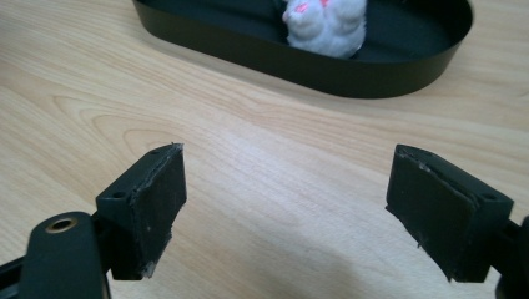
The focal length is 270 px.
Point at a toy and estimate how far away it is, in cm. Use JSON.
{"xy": [327, 21], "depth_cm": 17.1}
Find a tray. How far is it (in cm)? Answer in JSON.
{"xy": [374, 77], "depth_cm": 17.0}
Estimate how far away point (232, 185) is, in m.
0.150
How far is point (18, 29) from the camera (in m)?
0.266
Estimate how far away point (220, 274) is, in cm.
12.3
